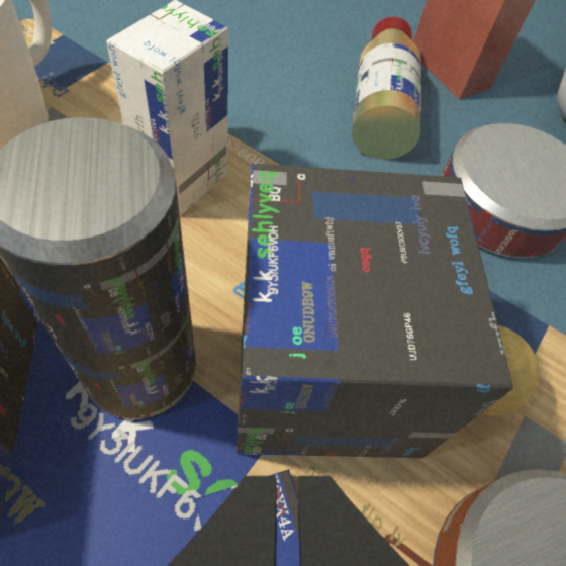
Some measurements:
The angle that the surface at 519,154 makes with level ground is 0 deg.
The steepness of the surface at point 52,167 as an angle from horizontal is 0 deg.
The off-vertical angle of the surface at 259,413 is 0 deg.
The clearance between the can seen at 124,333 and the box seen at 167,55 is 7 centimetres.
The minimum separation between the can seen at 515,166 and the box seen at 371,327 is 6 centimetres.
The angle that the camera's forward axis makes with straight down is 33 deg.
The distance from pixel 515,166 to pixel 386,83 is 9 centimetres.
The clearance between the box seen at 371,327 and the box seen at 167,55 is 6 centimetres.
